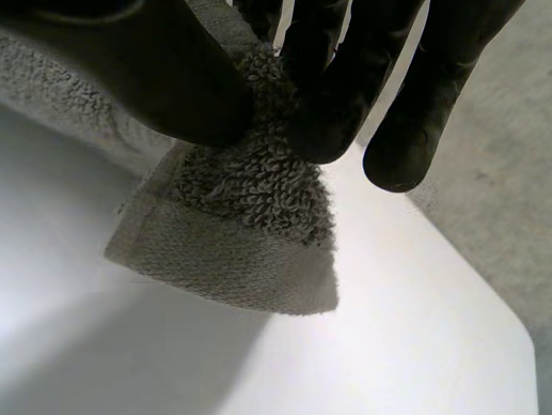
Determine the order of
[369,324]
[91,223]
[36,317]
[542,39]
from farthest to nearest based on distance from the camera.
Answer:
[542,39]
[369,324]
[91,223]
[36,317]

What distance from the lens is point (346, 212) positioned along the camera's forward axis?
0.527 metres

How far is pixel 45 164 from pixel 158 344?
6.01 inches

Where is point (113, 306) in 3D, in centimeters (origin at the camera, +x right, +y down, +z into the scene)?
(-10.1, 6.1, 26.0)

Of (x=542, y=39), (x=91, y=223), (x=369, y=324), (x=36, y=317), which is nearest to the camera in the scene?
(x=36, y=317)

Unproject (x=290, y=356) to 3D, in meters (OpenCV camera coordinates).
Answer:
(0.011, 0.113, 0.324)

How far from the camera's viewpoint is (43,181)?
28.6cm

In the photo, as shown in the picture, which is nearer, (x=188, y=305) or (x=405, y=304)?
(x=188, y=305)

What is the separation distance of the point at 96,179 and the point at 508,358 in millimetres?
552

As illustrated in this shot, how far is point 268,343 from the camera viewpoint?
31.8cm

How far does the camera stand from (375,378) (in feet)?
1.208

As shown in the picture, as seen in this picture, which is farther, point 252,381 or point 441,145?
point 441,145

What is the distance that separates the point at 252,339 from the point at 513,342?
1.527ft

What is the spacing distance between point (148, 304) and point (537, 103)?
574mm

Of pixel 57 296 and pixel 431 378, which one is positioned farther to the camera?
pixel 431 378

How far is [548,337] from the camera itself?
66.7 centimetres

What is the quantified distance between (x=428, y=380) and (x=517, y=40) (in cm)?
45.7

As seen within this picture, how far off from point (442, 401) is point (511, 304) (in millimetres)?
344

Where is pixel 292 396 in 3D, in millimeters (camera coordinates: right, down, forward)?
(11, 134, 303)

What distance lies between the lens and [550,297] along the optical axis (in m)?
0.647

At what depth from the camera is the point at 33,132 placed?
30.7 cm

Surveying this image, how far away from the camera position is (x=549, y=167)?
0.594 metres

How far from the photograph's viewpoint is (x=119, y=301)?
265 millimetres
